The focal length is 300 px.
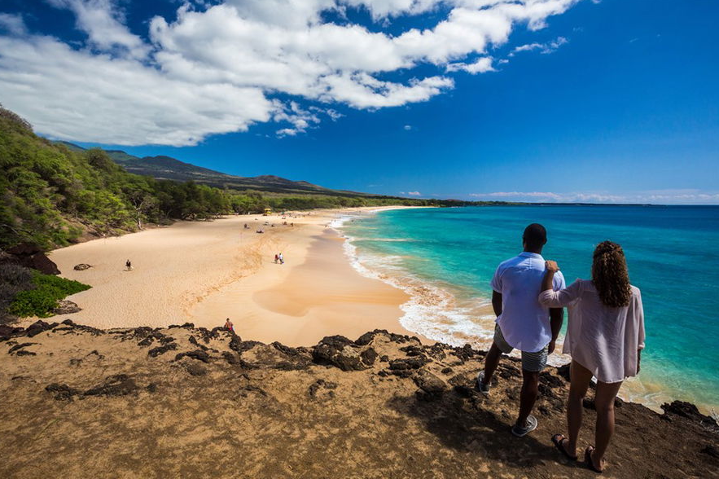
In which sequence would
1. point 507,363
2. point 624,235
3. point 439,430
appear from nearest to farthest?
point 439,430 → point 507,363 → point 624,235

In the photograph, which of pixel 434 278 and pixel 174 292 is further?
pixel 434 278

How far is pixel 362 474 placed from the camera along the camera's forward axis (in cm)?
321

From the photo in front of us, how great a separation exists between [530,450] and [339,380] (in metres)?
2.77

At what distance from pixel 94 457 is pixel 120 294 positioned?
12.6 m

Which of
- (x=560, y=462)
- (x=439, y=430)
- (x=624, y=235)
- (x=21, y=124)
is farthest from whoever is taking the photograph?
(x=624, y=235)

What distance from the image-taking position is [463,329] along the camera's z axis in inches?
457

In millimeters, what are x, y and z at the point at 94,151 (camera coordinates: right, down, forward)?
(-37825, -12524, 42449)

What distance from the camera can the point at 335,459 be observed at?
3393mm

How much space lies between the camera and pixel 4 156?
66.5 feet

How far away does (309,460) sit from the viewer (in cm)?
337

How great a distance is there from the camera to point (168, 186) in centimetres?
5081

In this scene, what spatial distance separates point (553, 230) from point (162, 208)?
7434 centimetres

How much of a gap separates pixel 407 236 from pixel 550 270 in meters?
42.3

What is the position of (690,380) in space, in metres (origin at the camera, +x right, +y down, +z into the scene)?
(9.69, 4.13, 8.83)

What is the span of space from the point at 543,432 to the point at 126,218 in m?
43.6

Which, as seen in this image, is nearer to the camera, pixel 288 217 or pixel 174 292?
pixel 174 292

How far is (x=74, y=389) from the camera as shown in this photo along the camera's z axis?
443 cm

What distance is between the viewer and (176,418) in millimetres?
3977

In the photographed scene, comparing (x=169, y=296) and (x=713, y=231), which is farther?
(x=713, y=231)

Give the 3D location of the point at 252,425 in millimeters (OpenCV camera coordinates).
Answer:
(-1411, 2444, 3902)

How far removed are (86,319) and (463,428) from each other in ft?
41.7

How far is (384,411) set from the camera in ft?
13.9
